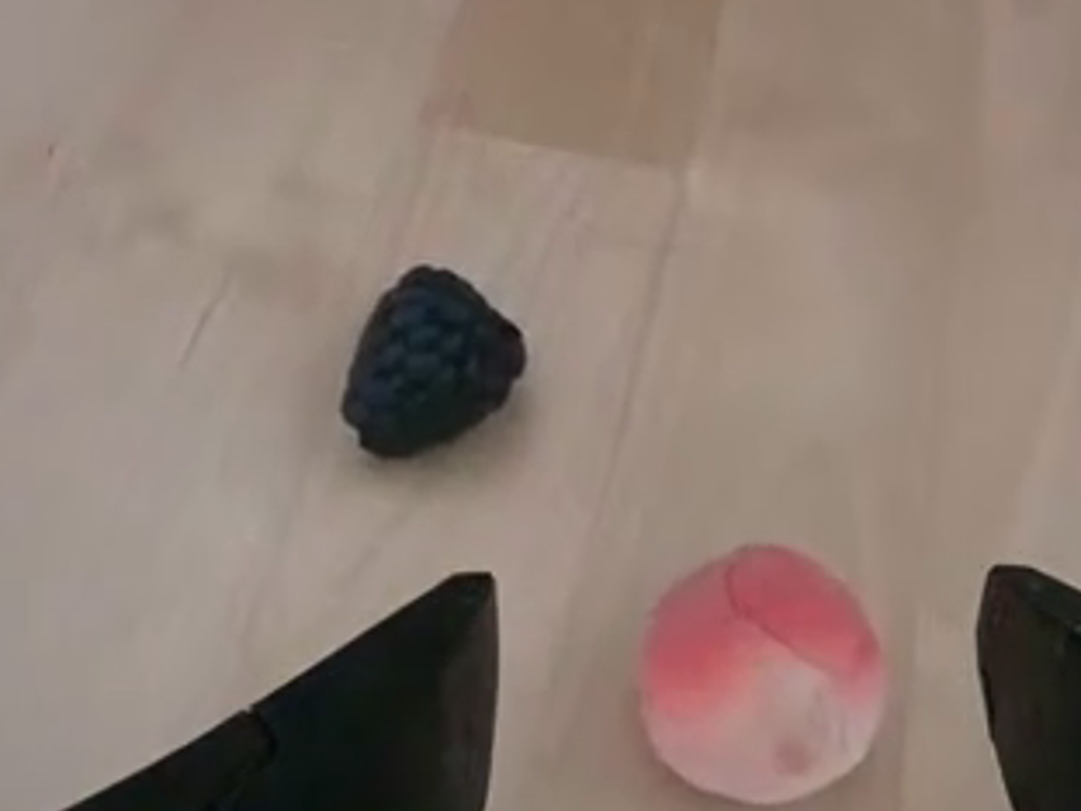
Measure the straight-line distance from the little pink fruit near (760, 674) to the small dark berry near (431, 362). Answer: 5.9 cm
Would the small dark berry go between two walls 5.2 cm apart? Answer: Yes
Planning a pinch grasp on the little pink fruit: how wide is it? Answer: 3.1 cm
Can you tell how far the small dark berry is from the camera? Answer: 15.0 cm
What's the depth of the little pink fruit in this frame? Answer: 13.6 cm
